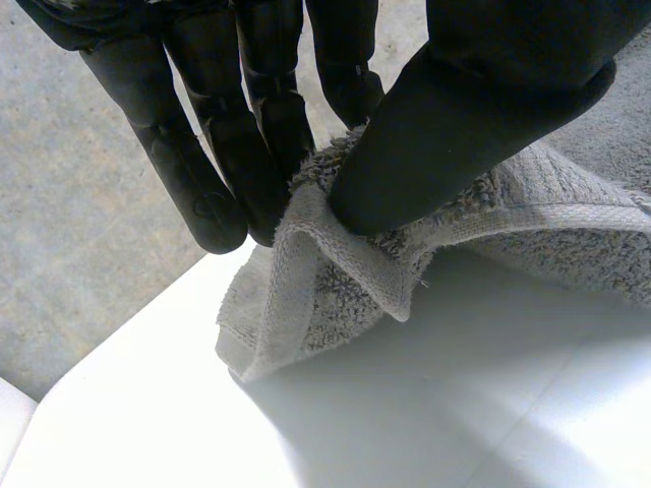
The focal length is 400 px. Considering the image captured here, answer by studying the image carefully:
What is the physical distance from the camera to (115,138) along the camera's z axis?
21.43 inches

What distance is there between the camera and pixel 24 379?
1.787 ft

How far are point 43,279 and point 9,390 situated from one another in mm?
150

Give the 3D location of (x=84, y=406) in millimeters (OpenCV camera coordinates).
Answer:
(-270, 178, 442)

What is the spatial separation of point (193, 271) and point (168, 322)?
0.378ft

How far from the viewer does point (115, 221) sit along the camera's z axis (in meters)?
0.562

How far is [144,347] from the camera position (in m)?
0.478

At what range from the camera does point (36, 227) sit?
0.524 metres

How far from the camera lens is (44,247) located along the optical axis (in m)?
0.532

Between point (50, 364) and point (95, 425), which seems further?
point (50, 364)

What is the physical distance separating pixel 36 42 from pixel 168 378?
0.447 m

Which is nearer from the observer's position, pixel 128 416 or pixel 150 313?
pixel 128 416

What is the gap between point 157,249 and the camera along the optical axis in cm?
59.2

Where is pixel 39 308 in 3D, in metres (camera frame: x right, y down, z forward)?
(-0.394, 0.084, 0.542)

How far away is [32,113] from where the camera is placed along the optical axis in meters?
0.501

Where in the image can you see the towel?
(336, 295)

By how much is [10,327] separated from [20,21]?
15.33 inches

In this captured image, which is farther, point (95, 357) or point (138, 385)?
point (95, 357)
